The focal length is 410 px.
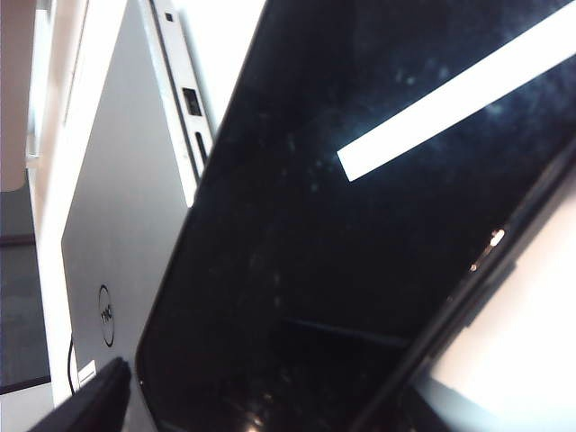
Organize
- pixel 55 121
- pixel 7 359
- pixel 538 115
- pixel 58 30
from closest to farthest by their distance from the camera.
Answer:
pixel 538 115 < pixel 58 30 < pixel 55 121 < pixel 7 359

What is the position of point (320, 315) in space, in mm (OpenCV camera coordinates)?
(6, 23, 93)

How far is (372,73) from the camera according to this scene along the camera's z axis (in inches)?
3.29

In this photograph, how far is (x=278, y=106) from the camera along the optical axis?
0.341ft

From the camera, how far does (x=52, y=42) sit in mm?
528

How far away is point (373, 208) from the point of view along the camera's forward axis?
0.083 m

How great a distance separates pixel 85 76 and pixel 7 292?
8.100ft

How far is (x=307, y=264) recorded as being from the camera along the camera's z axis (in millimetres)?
96

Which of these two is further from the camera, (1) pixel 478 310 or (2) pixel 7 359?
(2) pixel 7 359

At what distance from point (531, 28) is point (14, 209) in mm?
3080

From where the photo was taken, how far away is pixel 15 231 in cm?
249.3

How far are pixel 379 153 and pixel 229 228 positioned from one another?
5.4 centimetres

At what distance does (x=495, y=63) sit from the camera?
0.219ft

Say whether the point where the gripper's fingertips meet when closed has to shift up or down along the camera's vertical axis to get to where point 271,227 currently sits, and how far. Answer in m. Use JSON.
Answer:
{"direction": "up", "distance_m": 0.034}

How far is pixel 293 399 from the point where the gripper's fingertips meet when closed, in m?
0.013

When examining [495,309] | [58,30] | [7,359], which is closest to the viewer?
[495,309]

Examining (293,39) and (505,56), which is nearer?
(505,56)

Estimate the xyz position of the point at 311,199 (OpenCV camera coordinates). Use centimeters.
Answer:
(0.4, -0.4, 9.5)

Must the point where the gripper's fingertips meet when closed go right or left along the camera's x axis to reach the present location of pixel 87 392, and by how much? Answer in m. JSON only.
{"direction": "left", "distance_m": 0.033}

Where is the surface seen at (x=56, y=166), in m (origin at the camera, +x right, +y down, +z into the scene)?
(-0.326, -0.066, 0.567)

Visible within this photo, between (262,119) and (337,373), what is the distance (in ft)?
0.215

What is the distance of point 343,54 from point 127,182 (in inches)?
6.27

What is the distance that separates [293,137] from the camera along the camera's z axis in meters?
0.100

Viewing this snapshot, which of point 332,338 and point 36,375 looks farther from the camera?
point 36,375

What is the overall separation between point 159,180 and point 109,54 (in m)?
0.187

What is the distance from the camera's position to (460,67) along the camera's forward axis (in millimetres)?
71

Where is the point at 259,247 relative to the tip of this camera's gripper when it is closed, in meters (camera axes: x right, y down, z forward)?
(0.000, -0.029, 0.013)
